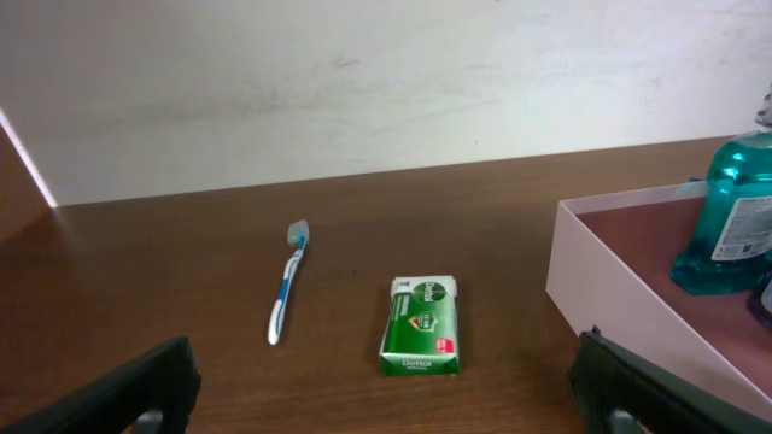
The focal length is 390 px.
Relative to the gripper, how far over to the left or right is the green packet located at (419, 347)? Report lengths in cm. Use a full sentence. I need to move sideways to line up with the green packet located at (419, 347), and the move is 2.3 cm right.
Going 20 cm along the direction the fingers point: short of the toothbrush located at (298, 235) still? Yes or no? yes
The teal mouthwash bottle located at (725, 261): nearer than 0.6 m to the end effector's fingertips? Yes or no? yes
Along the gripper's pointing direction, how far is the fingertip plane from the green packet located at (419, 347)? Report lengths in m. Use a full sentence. Looking down the gripper's axis, the fingertips are behind the green packet located at (419, 347) by 0.139 m.
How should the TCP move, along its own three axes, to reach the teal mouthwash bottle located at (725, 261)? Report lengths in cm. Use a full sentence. The TCP reaches the teal mouthwash bottle located at (725, 261) after a tool-frame translation of 26.3 cm right, 9.0 cm down and 18.5 cm forward.
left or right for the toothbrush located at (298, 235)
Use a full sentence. Relative to my fingers, the toothbrush located at (298, 235) is on my left.
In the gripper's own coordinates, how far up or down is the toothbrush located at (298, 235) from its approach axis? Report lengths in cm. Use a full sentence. The up/down move of the end effector in its own frame that lines it up with the toothbrush located at (298, 235) is 14.9 cm down.
